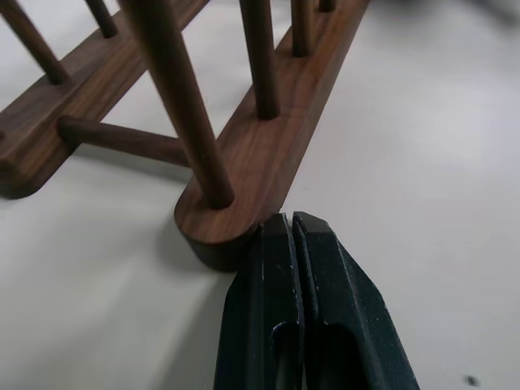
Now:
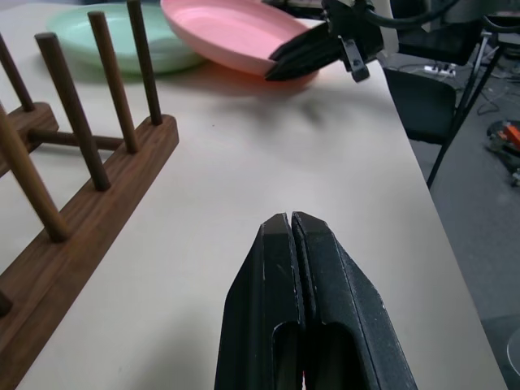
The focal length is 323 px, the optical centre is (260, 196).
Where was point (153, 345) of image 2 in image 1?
[351, 174]
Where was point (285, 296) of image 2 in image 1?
on the gripper
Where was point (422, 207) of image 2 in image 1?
out of view
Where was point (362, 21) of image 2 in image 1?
out of view
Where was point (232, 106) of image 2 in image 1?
out of view
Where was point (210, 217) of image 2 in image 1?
[404, 58]
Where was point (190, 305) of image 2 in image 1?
[389, 142]
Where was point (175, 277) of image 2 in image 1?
[367, 113]
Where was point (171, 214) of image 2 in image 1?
[353, 53]
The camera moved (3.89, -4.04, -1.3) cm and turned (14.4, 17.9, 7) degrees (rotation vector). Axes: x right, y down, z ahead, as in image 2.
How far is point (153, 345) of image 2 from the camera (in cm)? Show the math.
Same point in image 1: (351, 174)
Lens distortion: small
Corrected for the turn = (351, 174) rotated by (-14.4, -17.9, -7) degrees = (250, 251)
Parallax in x = 250 - 153 = 97 px
Pixels from centre = 250 - 260 = -10 px
Depth = (focal length * move right - pixels from centre * move ahead) / parallax = (323 * 3.89 - (-10) * (-1.3)) / 97 = (1256.47 - 13) / 97 = 1243.47 / 97 = 12.8 cm
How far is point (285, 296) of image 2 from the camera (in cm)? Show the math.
Same point in image 1: it moves with the camera, so can't triangulate
Depth ≈ 6.3 cm
